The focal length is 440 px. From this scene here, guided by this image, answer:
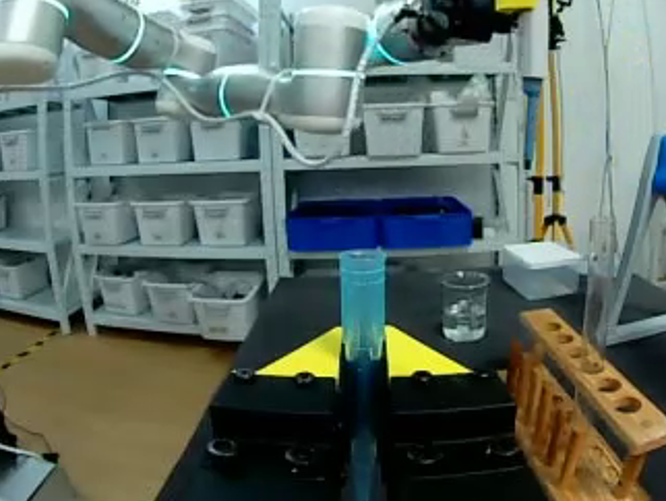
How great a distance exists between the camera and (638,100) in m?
2.244

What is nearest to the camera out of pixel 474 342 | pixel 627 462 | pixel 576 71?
pixel 627 462

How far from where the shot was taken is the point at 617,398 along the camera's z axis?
0.252 metres

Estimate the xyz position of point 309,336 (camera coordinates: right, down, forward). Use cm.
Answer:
(-3.5, 12.5, 62.4)

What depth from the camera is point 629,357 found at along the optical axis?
436 mm

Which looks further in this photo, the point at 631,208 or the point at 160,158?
the point at 631,208

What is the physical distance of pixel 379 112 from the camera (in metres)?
1.801

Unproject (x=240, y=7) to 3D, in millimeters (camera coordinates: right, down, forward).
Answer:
(-493, -1210, 1936)

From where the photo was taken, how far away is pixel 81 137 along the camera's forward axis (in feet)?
7.593

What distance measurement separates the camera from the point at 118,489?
3.799ft

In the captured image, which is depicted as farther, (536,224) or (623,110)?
(623,110)

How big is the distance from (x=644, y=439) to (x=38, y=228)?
344.3 centimetres

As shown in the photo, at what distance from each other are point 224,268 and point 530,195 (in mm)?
1677

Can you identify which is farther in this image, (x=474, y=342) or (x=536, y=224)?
(x=536, y=224)

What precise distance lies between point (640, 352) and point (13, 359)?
2.620 meters

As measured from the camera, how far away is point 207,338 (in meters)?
2.117

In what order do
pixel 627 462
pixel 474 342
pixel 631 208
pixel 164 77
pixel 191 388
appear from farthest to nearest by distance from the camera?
pixel 631 208 > pixel 191 388 > pixel 164 77 > pixel 474 342 > pixel 627 462

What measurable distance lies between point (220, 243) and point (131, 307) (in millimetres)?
694

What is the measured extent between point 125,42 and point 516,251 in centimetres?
76.2

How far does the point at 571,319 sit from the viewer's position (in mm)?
571

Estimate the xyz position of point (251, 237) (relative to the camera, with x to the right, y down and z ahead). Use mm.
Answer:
(-413, -62, 2189)

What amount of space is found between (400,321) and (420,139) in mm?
1352

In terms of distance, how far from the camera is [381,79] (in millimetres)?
2136
